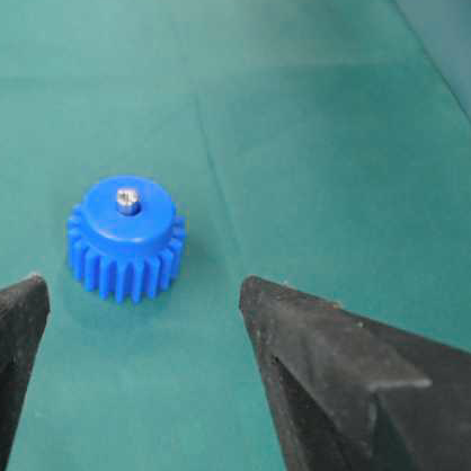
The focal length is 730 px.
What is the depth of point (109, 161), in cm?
47.6
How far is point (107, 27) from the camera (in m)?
0.57
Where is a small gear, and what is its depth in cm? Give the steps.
Location: (126, 232)
Opposite edges: (126, 176), (126, 295)
Size in pixels = 295 − 176 = 119 px
Real size ≈ 6.7 cm
Depth = focal length × real size / size in pixels = 730 × 6.7 / 119 = 41.1 cm
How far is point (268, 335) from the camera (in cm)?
13.8
